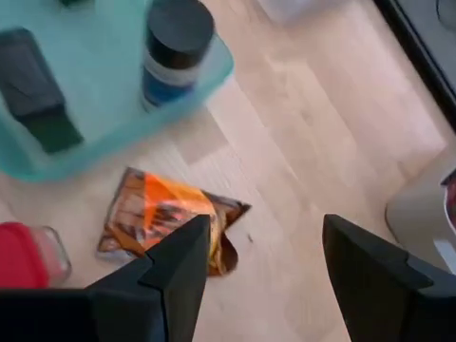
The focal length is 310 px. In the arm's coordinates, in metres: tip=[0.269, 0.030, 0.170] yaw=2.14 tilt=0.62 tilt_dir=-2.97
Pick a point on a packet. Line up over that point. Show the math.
Packet: at (167, 218)
Going straight down, the gripper lands at: (195, 232)
Error right in the image ≈ -0.026 m
Error up in the image ≈ 0.012 m
Image right, in the arm's axes = (cos(yaw), sin(yaw)) = (cos(2.14), sin(2.14)) = (-0.539, 0.842)
Image up, in the arm's axes = (-sin(yaw), cos(yaw)) = (-0.842, -0.539)
Move = error right × image right + error up × image up = -0.026 × (-0.539, 0.842) + 0.012 × (-0.842, -0.539) = (0.004, -0.028) m
Goal = tip + move = (0.269, 0.030) + (0.004, -0.028) = (0.273, 0.002) m
Distance to move = √(0.004² + (-0.028)²) = 0.028 m
Lined up to begin with (within 0.02 m)? 0.028 ≥ 0.02, so no
